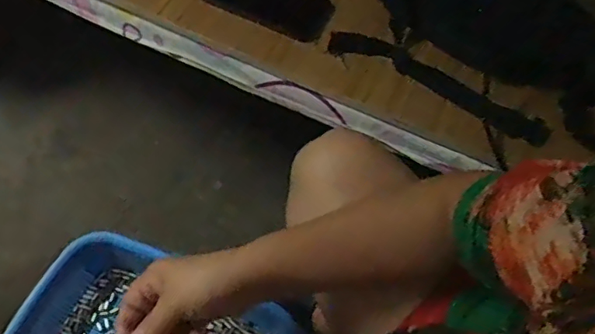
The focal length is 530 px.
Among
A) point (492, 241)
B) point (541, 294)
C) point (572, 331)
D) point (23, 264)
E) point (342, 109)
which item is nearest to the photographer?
point (572, 331)

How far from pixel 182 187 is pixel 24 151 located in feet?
1.099

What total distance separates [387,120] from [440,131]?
0.203 ft

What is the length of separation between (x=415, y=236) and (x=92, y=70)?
84.2cm

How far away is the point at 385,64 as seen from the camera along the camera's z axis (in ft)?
2.124

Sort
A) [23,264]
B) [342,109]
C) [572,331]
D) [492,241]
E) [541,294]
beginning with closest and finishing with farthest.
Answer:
[572,331], [541,294], [492,241], [342,109], [23,264]

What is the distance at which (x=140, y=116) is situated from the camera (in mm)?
1058

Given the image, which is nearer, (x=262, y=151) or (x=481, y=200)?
(x=481, y=200)

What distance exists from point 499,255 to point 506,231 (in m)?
0.022

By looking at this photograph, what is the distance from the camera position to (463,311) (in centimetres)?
49.0

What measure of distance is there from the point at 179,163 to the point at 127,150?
0.370 feet

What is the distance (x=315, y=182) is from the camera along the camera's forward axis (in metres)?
0.525

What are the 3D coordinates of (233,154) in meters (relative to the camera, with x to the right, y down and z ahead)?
(-0.124, -0.023, 1.020)

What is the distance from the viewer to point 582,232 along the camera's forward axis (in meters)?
0.309

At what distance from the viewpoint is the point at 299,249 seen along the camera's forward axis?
459 mm

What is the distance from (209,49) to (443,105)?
0.302 metres

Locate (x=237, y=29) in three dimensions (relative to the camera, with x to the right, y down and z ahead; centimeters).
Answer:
(-8.0, -18.1, 70.0)

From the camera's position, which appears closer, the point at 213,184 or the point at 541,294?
the point at 541,294

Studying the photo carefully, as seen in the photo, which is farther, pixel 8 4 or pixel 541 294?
pixel 8 4

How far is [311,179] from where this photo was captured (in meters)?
0.531

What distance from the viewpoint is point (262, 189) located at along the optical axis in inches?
40.72

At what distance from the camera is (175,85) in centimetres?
100.6

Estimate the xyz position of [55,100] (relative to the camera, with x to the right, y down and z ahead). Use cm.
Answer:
(-50.7, -13.9, 110.9)
